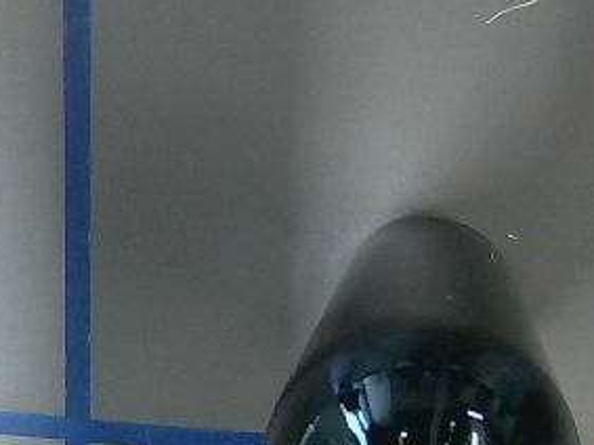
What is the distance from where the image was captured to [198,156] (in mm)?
361

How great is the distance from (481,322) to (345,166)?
0.14 meters

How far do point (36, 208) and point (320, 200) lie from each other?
10.8 centimetres

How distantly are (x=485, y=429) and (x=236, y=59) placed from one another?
0.650 ft

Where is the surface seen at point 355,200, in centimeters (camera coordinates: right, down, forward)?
(2.2, -0.8, 35.6)

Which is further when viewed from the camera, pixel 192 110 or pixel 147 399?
pixel 147 399

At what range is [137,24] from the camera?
1.165 ft

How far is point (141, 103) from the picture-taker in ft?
1.18

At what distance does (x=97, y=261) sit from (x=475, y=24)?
0.17 metres

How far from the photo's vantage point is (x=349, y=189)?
14.00 inches

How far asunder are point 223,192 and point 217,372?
0.07 meters

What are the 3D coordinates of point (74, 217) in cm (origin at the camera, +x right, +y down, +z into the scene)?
(-8.3, -0.2, 37.3)

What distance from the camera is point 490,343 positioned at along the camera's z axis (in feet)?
0.68

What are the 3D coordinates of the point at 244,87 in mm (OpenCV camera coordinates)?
(-19, -49, 354)

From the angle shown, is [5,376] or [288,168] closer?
[288,168]

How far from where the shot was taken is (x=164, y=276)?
37.2 cm

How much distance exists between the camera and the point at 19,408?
39.1 centimetres

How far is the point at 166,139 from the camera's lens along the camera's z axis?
14.24 inches

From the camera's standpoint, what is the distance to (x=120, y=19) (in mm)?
356

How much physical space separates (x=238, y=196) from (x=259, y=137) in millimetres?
23
